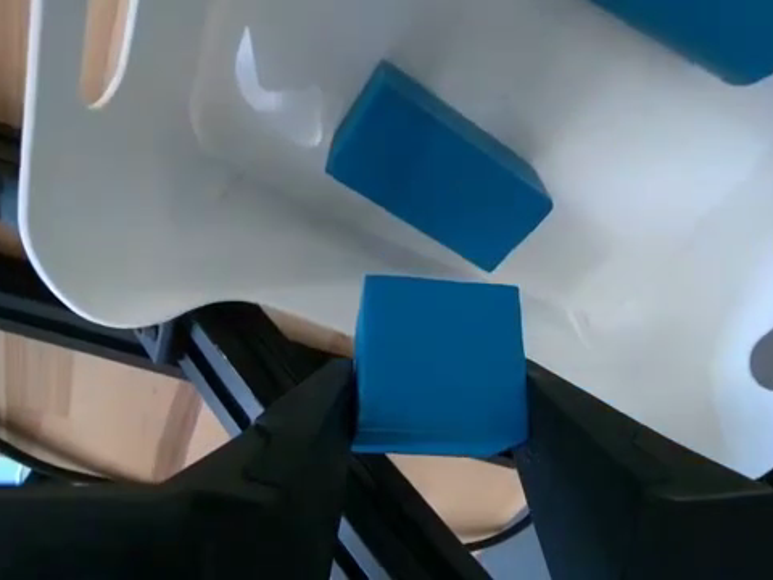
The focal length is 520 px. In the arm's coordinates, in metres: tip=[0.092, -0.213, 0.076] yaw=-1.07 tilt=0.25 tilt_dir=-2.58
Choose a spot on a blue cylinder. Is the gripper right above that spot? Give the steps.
Blue cylinder: at (715, 29)
Going straight down, the gripper lands at: (436, 386)
Offset right in the picture ~ 0.070 m
Offset up in the picture ~ 0.060 m
Picture right, in the arm's axes = (cos(yaw), sin(yaw)) = (cos(-1.07), sin(-1.07)) = (0.480, -0.877)
Picture up, in the arm's axes = (-sin(yaw), cos(yaw)) = (0.877, 0.480)
Move = offset right * picture right + offset up * picture up = 0.070 * (0.480, -0.877) + 0.060 * (0.877, 0.480) = (0.086, -0.033) m
New position = tip + move = (0.092, -0.213) + (0.086, -0.033) = (0.178, -0.246) m
Length of the move = sqrt(0.086**2 + (-0.033)**2) = 0.092 m
Lined up (within 0.02 m)? 0.092 >= 0.02, so no
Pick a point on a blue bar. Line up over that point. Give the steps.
Blue bar: at (437, 165)
Going straight down, the gripper lands at: (436, 386)
Offset right in the picture ~ 0.005 m
Offset up in the picture ~ 0.025 m
Picture right, in the arm's axes = (cos(yaw), sin(yaw)) = (cos(-1.07), sin(-1.07)) = (0.480, -0.877)
Picture up, in the arm's axes = (-sin(yaw), cos(yaw)) = (0.877, 0.480)
Move = offset right * picture right + offset up * picture up = 0.005 * (0.480, -0.877) + 0.025 * (0.877, 0.480) = (0.024, 0.008) m
New position = tip + move = (0.092, -0.213) + (0.024, 0.008) = (0.116, -0.205) m
Length of the move = sqrt(0.024**2 + 0.008**2) = 0.025 m
Lined up already (within 0.02 m)? 0.025 >= 0.02, so no
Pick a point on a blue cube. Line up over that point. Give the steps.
Blue cube: at (438, 363)
Going straight down, the gripper lands at: (436, 386)
Offset right in the picture ~ -0.002 m
Offset up in the picture ~ 0.013 m
Picture right, in the arm's axes = (cos(yaw), sin(yaw)) = (cos(-1.07), sin(-1.07)) = (0.480, -0.877)
Picture up, in the arm's axes = (-sin(yaw), cos(yaw)) = (0.877, 0.480)
Move = offset right * picture right + offset up * picture up = -0.002 * (0.480, -0.877) + 0.013 * (0.877, 0.480) = (0.010, 0.008) m
New position = tip + move = (0.092, -0.213) + (0.010, 0.008) = (0.102, -0.205) m
Length of the move = sqrt(0.010**2 + 0.008**2) = 0.013 m
Lined up already (within 0.02 m)? 0.013 < 0.02, so yes
